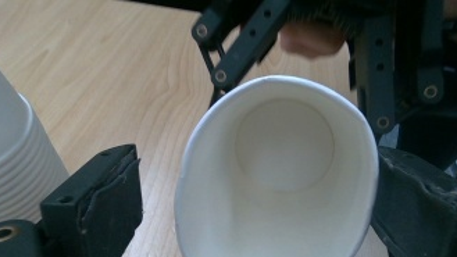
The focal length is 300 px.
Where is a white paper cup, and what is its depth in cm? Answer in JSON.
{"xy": [278, 182], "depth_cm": 13.1}
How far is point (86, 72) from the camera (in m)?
0.344
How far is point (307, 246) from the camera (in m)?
0.101
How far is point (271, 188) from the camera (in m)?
0.132
